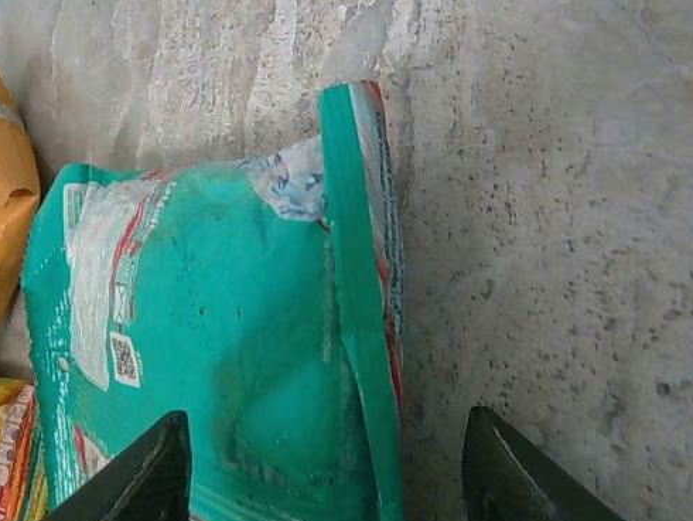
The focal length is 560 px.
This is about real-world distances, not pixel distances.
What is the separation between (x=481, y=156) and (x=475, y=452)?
1.98 inches

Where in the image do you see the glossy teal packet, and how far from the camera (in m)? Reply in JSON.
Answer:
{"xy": [229, 365], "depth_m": 0.098}

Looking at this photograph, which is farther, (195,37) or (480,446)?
(195,37)

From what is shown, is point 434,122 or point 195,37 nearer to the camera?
point 434,122

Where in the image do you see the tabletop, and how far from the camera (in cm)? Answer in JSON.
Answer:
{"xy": [539, 109], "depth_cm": 9.3}

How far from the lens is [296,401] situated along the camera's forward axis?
8.8 centimetres

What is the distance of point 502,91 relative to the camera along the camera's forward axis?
3.83 inches

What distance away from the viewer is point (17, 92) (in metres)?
0.29

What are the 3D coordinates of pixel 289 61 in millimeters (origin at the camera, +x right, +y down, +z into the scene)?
(-14, -50, 136)

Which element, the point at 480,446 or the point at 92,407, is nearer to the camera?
the point at 480,446

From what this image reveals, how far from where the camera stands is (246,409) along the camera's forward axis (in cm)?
9.5

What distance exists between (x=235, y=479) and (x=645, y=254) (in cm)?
7.6

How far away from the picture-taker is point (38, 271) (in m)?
0.18

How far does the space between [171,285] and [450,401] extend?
0.06 m

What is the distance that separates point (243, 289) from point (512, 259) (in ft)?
0.15

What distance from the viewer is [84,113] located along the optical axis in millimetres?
224

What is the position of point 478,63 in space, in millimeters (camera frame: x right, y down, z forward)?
(24, -36, 101)

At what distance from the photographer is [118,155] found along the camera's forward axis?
0.20m

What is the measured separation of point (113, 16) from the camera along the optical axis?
0.21 metres
